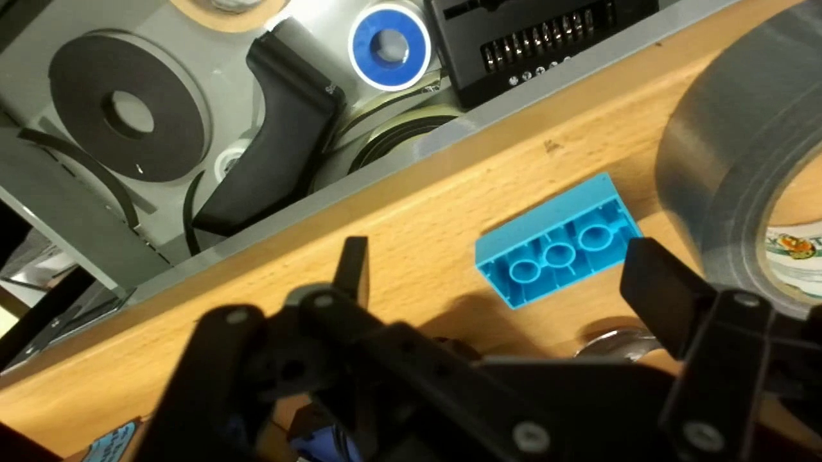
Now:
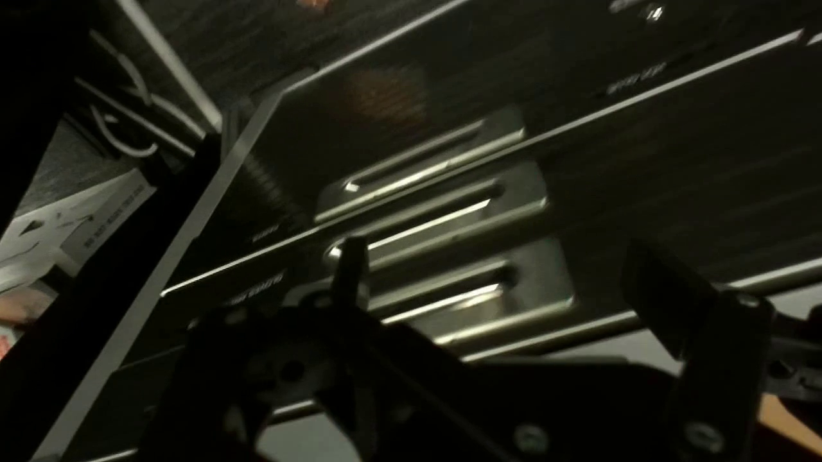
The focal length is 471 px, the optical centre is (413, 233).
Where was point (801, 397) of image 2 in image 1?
on the gripper
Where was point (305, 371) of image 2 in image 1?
on the gripper
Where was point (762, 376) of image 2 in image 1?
on the gripper
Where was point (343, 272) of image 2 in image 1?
on the gripper
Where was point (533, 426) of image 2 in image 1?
on the gripper
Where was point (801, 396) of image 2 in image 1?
on the gripper
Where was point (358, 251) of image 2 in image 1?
on the gripper
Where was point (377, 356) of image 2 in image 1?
on the gripper
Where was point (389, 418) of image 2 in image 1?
on the gripper
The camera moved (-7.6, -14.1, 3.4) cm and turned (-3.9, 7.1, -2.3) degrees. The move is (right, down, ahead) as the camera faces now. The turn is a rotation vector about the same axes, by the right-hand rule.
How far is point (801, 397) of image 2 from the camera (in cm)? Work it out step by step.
Same point in image 1: it moves with the camera, so can't triangulate
Estimated depth ~ 11.4 cm
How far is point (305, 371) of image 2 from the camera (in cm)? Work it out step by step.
Same point in image 1: it moves with the camera, so can't triangulate
Estimated depth ~ 11.5 cm
